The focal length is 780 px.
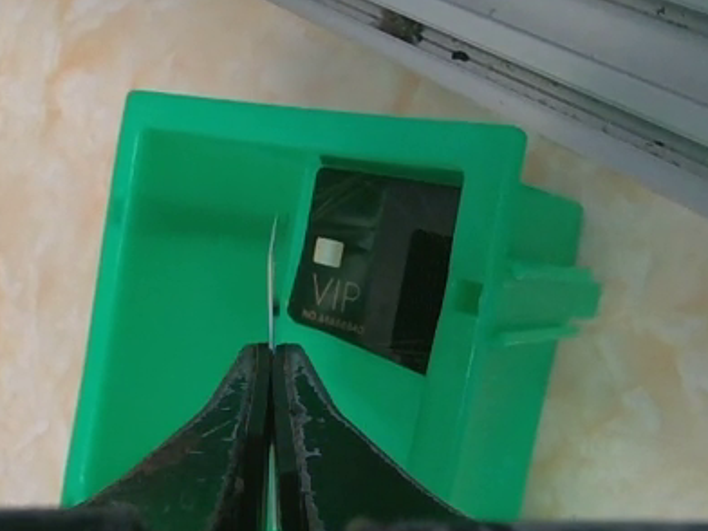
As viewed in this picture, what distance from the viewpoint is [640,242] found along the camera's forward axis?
0.219 m

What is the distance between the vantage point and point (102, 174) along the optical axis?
342mm

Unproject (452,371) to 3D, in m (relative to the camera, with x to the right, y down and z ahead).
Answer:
(0.019, 0.021, 0.160)

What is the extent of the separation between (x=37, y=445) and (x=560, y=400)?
0.824 ft

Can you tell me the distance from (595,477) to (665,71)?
134mm

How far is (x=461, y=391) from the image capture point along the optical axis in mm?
159

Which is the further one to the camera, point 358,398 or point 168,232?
point 358,398

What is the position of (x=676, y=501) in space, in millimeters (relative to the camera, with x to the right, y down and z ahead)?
(84, 62, 212)

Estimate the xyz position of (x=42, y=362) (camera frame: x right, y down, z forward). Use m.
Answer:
(-0.148, 0.046, 0.361)

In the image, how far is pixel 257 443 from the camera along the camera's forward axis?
9.6cm

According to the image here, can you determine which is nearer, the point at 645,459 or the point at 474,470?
the point at 474,470

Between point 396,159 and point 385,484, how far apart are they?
9.9cm

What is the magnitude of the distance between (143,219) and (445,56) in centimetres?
12.7

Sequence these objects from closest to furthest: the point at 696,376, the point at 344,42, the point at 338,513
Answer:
the point at 338,513 → the point at 696,376 → the point at 344,42

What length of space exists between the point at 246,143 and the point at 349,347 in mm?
90

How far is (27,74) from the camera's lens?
0.376m

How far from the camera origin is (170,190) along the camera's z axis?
0.225 metres

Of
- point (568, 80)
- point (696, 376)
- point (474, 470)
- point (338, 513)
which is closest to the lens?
point (338, 513)

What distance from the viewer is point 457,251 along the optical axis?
16.2 centimetres

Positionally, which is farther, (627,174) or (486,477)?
(627,174)

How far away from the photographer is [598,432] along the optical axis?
0.223 m

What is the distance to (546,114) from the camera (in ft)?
0.826

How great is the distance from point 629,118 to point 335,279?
10.4 cm
